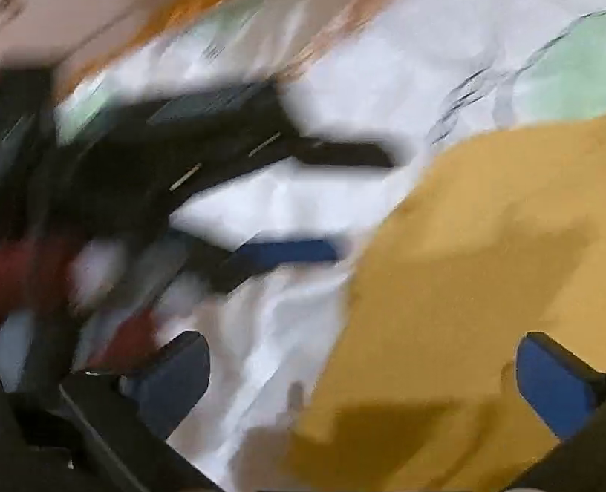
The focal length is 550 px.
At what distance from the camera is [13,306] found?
0.18 m

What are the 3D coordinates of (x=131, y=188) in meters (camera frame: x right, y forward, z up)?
(-0.063, 0.195, 0.020)

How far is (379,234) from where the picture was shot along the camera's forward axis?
299 millimetres

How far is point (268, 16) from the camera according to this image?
0.73 meters

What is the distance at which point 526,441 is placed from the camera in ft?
0.56

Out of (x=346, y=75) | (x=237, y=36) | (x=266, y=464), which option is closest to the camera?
(x=266, y=464)

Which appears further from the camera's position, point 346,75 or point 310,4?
point 310,4

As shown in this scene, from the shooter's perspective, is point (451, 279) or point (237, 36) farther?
point (237, 36)

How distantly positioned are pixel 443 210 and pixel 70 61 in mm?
835

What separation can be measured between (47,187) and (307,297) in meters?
0.15

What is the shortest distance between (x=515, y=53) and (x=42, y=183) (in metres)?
0.38

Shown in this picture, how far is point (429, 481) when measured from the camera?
0.584 ft

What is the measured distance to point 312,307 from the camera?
0.29 m

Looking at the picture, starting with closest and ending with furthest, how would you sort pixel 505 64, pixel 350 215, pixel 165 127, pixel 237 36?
pixel 165 127 → pixel 350 215 → pixel 505 64 → pixel 237 36

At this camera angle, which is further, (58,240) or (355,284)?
(355,284)

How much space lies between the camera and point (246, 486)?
0.701 feet

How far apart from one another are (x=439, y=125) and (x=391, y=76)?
4.80 inches

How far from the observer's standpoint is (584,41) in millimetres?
380

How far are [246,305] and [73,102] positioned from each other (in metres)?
0.51

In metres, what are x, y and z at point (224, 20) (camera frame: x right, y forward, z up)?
(-0.118, 0.742, 0.320)

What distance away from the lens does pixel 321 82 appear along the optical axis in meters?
0.55

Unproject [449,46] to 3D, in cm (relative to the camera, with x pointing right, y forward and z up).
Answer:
(13.4, 47.9, 18.6)

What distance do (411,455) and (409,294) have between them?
85 mm
